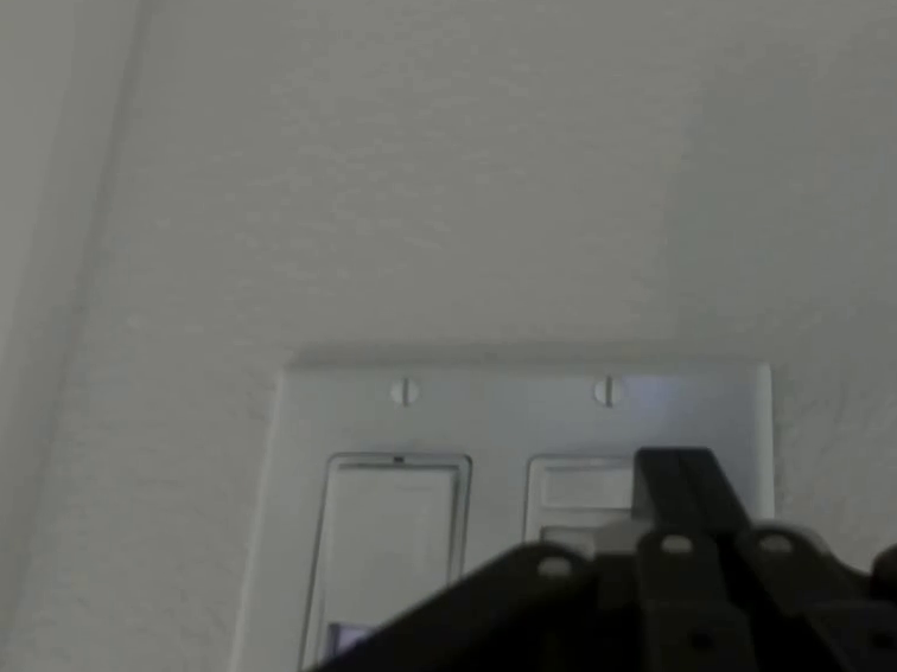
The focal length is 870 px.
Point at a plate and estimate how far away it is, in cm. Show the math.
Pixel: (502, 415)
Edge pixels: (250, 542), (747, 364)
Apparent size = sqrt((747 - 250)^2 + (542 - 364)^2) = 528 px
Actual size ≈ 11.7 cm
Distance from the camera = focal length * actual size / apparent size = 870 * 11.7 / 528 = 19.3 cm
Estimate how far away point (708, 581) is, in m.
0.117
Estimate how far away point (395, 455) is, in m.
0.194
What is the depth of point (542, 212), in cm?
21.3
